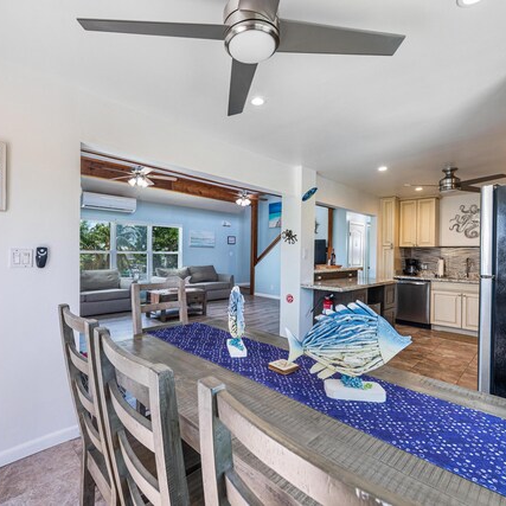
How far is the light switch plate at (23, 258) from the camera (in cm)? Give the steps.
Edges: (9, 257), (34, 257)
Physical span ≈ 15.2 cm
Apparent span = 34 − 9 = 25 px
Focal length ≈ 310 px
Depth = focal length × physical span ÷ apparent span = 310 × 15.2 ÷ 25 = 188.5 cm
